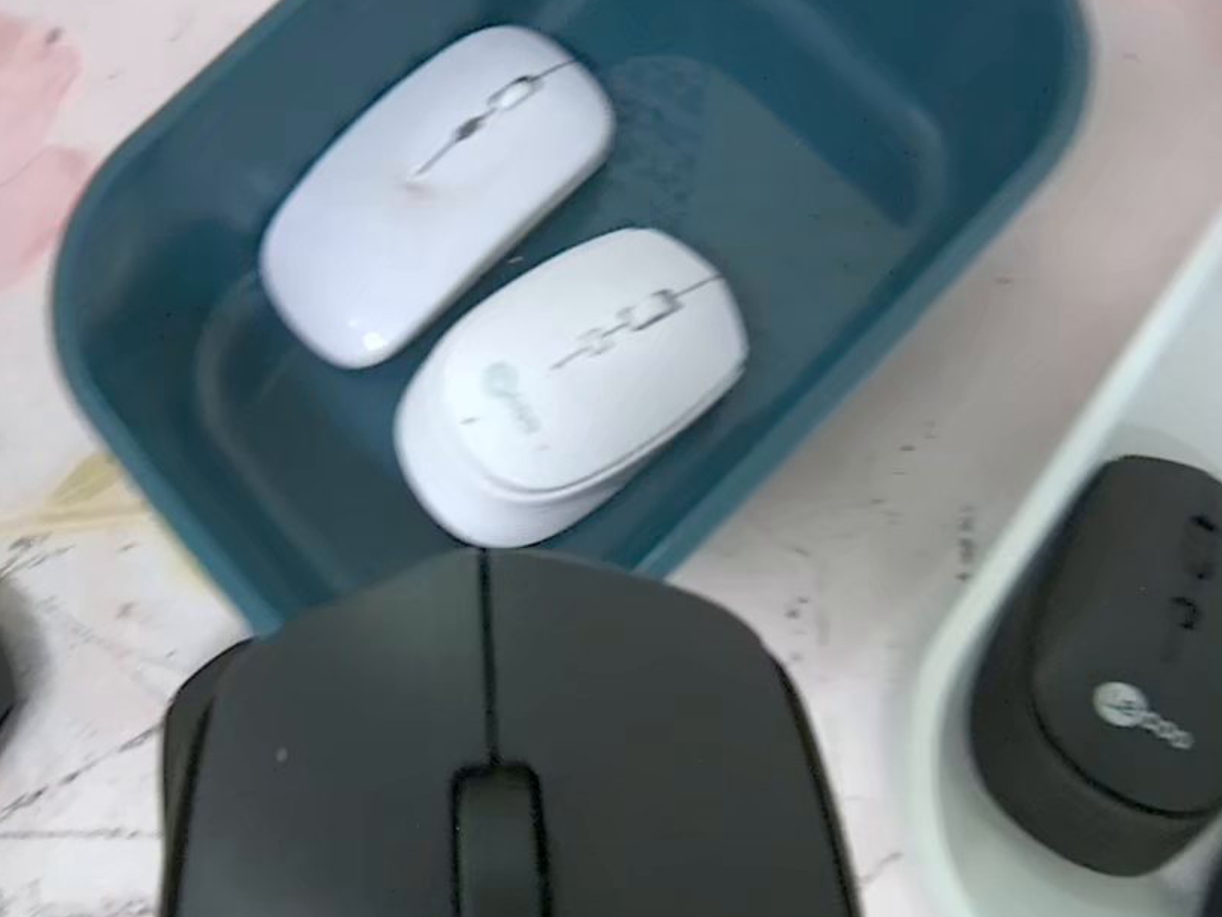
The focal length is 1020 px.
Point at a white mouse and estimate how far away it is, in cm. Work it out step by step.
Location: (483, 135)
Endpoints: (284, 321), (570, 55)
Apparent size = √((570 − 284)² + (321 − 55)²) = 391 px
Actual size ≈ 11.1 cm
Depth = focal length × actual size / apparent size = 1020 × 11.1 / 391 = 29.0 cm
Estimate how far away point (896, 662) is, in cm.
27.3
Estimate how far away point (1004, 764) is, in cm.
23.9
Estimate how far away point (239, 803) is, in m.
0.077
